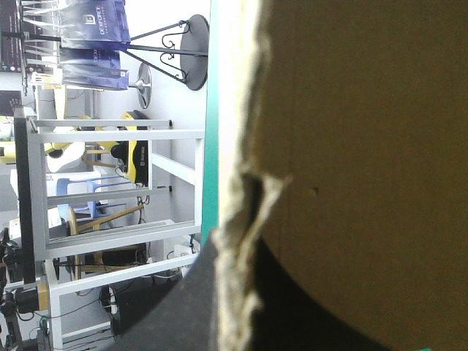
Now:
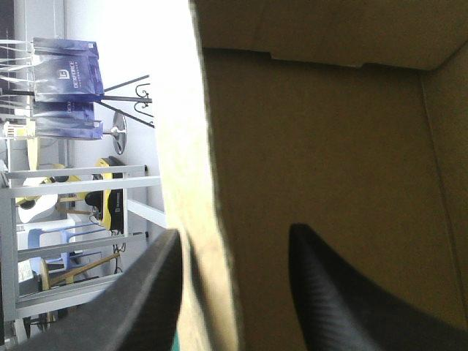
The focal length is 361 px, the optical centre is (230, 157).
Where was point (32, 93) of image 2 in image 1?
[59, 39]
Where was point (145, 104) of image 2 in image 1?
[172, 56]
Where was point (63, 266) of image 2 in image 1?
[89, 215]
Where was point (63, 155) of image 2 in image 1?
[89, 109]
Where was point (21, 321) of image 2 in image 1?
[51, 261]
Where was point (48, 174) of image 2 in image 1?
[75, 124]
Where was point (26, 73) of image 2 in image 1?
[52, 17]
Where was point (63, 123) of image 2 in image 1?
[90, 71]
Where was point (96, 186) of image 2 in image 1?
[122, 136]
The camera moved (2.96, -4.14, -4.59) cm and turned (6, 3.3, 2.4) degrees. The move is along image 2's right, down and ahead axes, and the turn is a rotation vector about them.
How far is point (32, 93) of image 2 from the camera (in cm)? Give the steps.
In image 1: (59, 39)
Lens distortion: small
With the camera's turn undone = (59, 39) rotated by (-6, -3.3, -2.4) degrees = (34, 84)
Shift in y = 84 - 93 = -9 px, too small to triangulate
Depth by eye ≈ 210.7 cm
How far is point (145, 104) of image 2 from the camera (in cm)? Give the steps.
In image 1: (172, 56)
Lens distortion: small
With the camera's turn undone = (172, 56) rotated by (-6, -3.3, -2.4) degrees = (149, 98)
Shift in y = 98 - 104 = -6 px, too small to triangulate
Depth by eye ≈ 277.6 cm
